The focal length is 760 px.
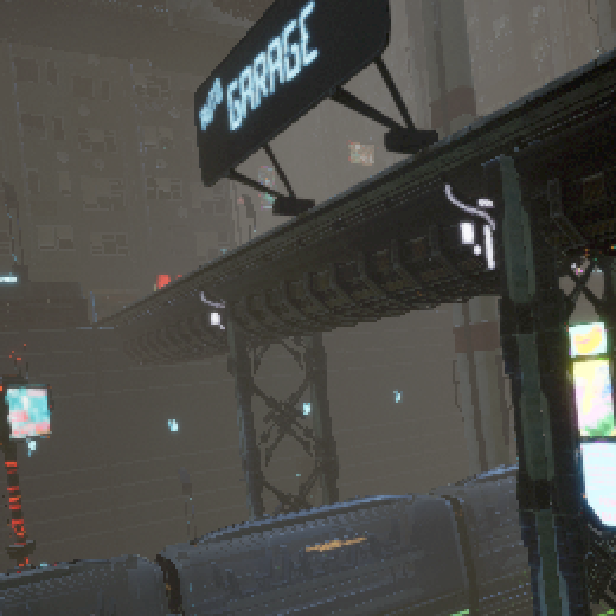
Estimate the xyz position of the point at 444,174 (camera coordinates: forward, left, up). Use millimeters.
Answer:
(13147, -2410, 2267)

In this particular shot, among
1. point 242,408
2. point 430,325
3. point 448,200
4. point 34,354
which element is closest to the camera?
point 448,200

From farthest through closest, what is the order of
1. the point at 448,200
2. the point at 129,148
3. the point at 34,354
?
the point at 129,148
the point at 34,354
the point at 448,200

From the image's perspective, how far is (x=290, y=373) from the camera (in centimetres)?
3919

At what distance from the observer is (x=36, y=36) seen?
40.8m

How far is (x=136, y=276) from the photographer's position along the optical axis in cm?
4817

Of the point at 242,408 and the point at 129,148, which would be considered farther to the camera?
the point at 129,148

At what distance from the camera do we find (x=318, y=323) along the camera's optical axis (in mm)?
19860

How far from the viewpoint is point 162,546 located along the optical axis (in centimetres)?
3548

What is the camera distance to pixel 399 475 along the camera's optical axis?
40.7 metres

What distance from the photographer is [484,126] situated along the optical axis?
1120cm

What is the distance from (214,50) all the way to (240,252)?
25345 millimetres

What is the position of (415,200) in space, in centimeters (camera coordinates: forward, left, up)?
(1384, -202, 190)

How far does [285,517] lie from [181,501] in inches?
659

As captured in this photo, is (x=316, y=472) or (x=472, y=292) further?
(x=316, y=472)

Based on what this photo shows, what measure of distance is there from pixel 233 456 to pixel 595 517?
2770 cm

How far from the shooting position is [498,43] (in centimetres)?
6962

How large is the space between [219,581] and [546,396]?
1177cm

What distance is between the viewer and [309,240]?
18008 mm

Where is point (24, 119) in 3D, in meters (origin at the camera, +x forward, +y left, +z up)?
(45.64, 14.39, 9.67)

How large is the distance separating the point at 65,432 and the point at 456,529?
19494mm

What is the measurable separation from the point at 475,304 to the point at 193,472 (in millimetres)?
15950

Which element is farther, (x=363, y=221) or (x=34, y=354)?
(x=34, y=354)
